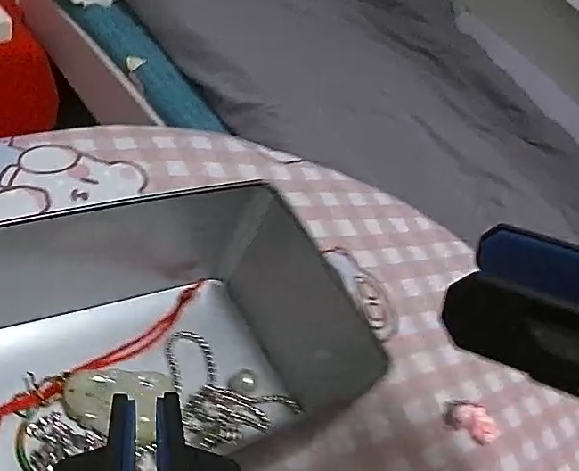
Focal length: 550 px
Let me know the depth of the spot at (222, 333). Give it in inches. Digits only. 9.7
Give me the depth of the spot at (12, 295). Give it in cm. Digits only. 18.6
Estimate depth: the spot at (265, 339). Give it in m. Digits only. 0.245
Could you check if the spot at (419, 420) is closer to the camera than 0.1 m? no
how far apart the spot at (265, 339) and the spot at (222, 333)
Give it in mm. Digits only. 20
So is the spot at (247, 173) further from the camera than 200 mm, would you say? yes
